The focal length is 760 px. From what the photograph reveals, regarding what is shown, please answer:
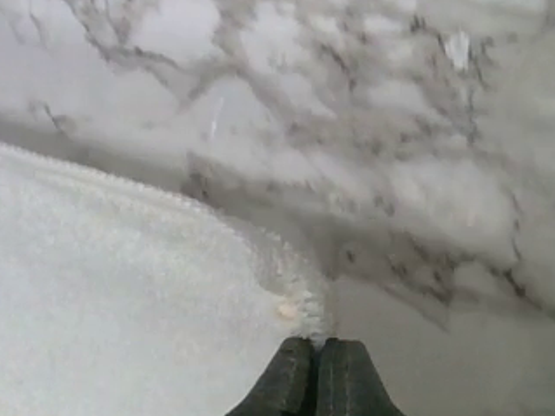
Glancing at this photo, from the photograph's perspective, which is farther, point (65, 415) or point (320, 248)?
point (65, 415)

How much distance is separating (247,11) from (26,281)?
0.471 feet

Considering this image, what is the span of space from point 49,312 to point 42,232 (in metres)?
0.033

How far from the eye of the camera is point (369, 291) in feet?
0.827

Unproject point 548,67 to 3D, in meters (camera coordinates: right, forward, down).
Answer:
(0.084, 0.227, -0.043)

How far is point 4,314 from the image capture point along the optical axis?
0.329 metres

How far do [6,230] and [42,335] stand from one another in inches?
1.86

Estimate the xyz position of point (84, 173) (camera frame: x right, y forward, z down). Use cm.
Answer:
(-7.4, 30.4, -1.3)

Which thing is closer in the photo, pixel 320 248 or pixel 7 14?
pixel 320 248

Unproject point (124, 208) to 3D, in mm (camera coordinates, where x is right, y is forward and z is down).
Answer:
(-57, 296, 1)

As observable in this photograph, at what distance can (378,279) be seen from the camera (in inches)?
9.86

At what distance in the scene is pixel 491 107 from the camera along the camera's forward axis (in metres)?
0.235

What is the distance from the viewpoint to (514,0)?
0.234 metres

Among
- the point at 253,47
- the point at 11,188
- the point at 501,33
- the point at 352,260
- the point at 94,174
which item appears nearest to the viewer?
the point at 501,33

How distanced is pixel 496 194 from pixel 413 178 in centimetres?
2.8

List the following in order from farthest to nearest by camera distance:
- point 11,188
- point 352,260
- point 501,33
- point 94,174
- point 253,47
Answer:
point 11,188
point 94,174
point 253,47
point 352,260
point 501,33

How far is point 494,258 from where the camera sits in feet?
0.760

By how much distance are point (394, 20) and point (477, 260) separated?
0.278 ft

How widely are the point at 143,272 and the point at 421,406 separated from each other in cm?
11.8

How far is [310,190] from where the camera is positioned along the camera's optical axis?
26.5 centimetres

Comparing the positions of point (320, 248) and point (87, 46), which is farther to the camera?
point (87, 46)

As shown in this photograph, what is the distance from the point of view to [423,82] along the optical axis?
0.247 metres

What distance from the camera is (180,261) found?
283mm
